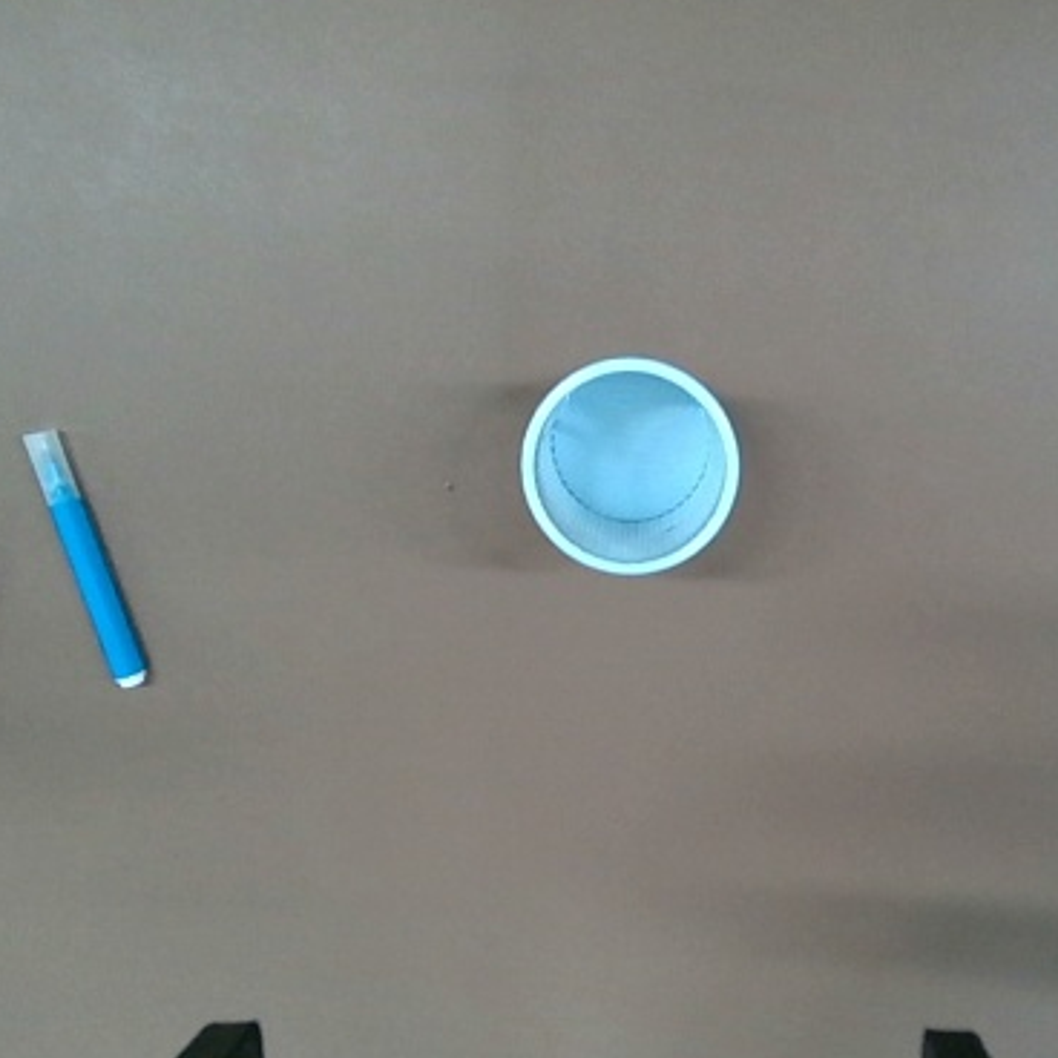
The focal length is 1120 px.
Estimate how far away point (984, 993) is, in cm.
65.4
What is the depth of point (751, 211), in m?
0.53
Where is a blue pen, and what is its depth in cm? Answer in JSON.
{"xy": [70, 510], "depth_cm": 54.7}
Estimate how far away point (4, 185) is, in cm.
51.0
